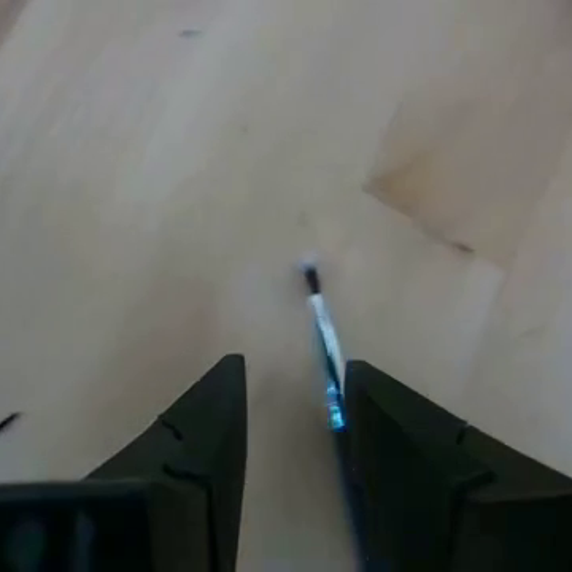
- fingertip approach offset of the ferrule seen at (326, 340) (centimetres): 1.3
